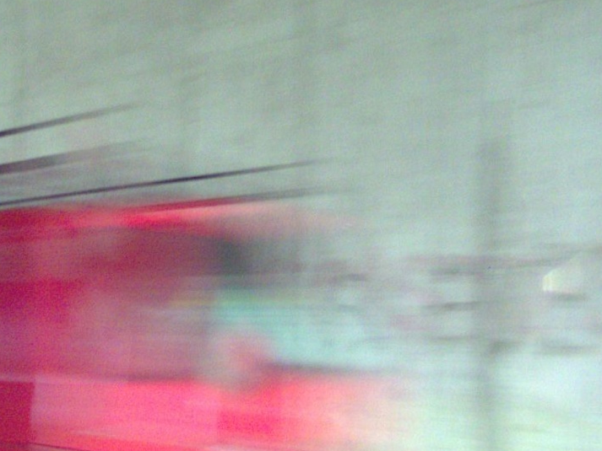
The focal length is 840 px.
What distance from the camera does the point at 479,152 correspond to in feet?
23.5

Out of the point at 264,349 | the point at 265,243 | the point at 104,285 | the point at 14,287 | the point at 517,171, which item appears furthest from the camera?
the point at 517,171

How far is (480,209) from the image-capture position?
7.12 meters

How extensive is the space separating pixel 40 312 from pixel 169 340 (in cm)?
53

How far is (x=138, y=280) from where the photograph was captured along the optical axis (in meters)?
2.50

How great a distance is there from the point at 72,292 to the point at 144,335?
34 cm

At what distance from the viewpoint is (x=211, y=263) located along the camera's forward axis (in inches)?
94.4

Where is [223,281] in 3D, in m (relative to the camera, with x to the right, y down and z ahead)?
(-0.21, 0.15, 2.37)

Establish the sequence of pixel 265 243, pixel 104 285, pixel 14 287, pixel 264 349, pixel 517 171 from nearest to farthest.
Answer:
pixel 264 349 < pixel 265 243 < pixel 104 285 < pixel 14 287 < pixel 517 171

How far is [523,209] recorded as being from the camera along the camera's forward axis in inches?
276

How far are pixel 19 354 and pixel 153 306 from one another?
0.55m

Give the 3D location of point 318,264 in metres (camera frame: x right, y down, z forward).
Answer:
(0.04, 0.10, 2.25)

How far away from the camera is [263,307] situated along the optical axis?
2.26m

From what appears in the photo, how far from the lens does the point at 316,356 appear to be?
2102 mm

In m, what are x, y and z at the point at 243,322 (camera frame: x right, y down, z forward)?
(-0.15, 0.25, 2.29)

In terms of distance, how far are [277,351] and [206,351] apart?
0.71ft

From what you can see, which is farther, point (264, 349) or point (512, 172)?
point (512, 172)

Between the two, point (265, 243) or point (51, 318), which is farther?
point (51, 318)

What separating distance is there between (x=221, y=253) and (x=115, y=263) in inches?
14.6

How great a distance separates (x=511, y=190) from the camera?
7065 millimetres

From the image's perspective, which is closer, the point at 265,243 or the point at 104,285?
the point at 265,243

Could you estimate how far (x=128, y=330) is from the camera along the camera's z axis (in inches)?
95.5

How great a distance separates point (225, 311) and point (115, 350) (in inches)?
14.8
